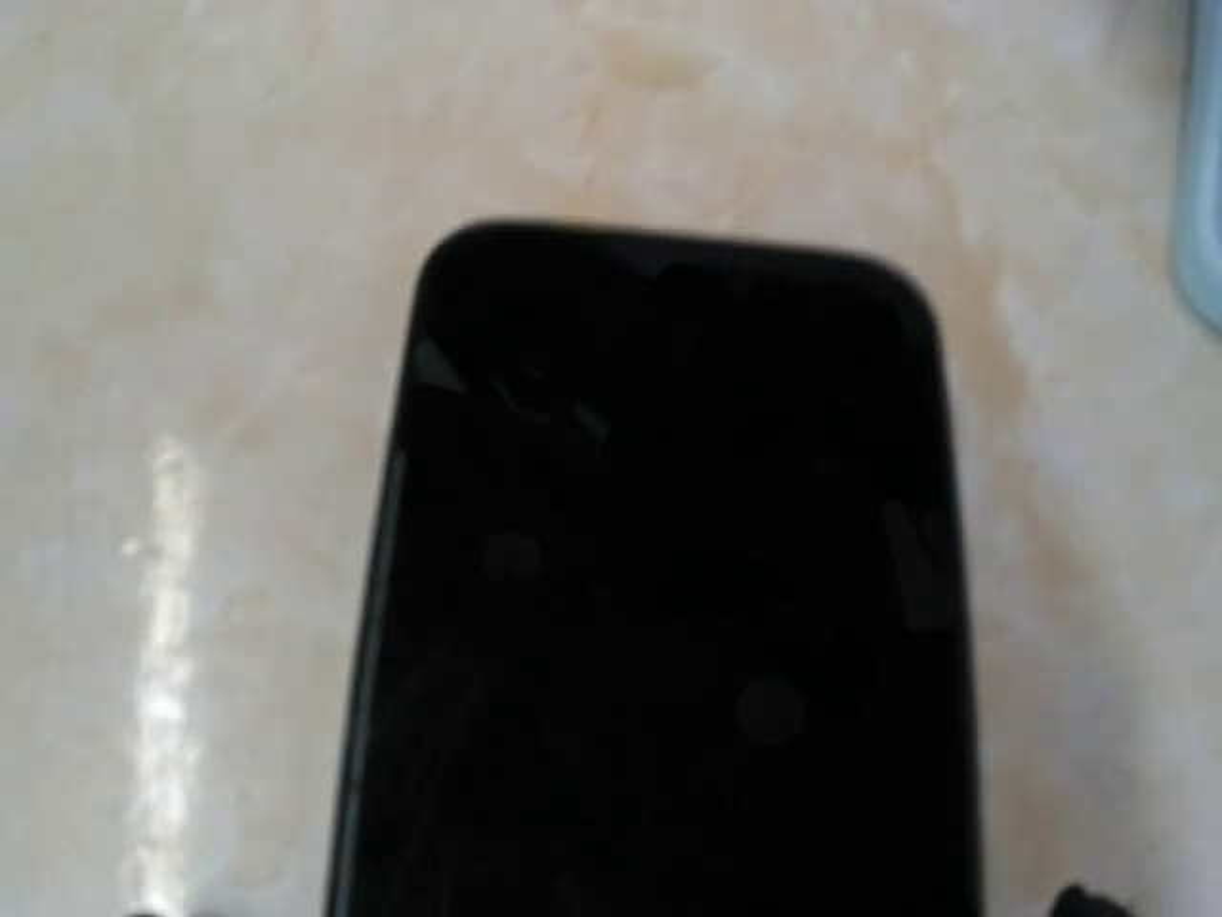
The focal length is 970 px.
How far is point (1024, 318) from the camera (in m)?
0.14
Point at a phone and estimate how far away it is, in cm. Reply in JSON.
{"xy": [663, 667], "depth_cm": 10.8}
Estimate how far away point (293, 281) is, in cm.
13.7
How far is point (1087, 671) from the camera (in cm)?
12.1
